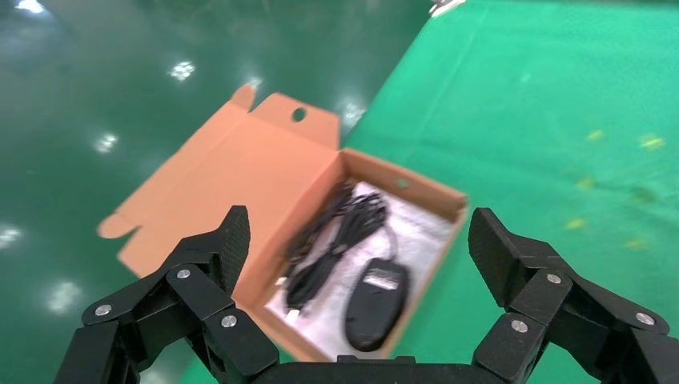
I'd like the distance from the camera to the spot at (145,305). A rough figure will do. 10 centimeters
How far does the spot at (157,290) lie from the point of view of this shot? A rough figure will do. 10 centimeters
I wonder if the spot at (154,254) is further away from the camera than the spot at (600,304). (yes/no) yes
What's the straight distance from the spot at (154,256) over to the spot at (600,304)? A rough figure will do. 45 centimeters
